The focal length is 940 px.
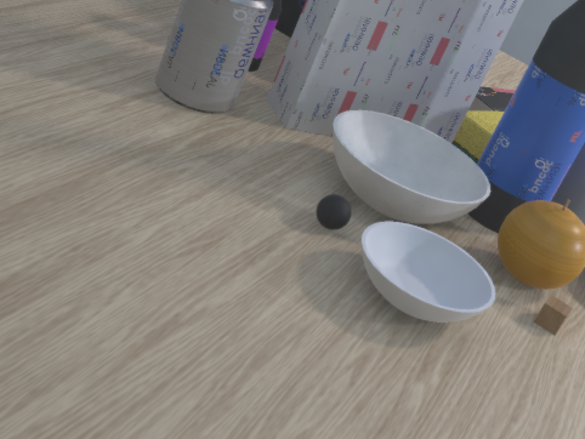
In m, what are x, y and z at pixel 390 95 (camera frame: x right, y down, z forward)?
(0.092, -0.118, 0.882)

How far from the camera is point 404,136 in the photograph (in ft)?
2.816

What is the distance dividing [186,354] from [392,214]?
0.900 ft

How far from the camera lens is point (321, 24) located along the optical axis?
82.4 cm

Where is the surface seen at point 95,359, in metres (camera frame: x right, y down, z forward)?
(-0.105, 0.074, 0.514)

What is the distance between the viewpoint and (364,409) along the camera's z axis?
56.1 cm

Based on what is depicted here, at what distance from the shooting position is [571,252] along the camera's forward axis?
2.413ft

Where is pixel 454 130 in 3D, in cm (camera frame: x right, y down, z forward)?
(16.4, -9.0, 93.8)

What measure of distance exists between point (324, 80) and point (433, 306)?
0.291 meters

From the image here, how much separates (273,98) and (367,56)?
0.102m

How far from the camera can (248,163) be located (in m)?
0.775

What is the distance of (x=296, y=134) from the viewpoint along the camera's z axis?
862mm

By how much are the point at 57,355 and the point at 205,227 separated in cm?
18.4

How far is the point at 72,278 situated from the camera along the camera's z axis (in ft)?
1.853

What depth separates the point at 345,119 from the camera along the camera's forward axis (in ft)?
2.682

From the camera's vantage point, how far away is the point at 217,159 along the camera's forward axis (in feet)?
2.496
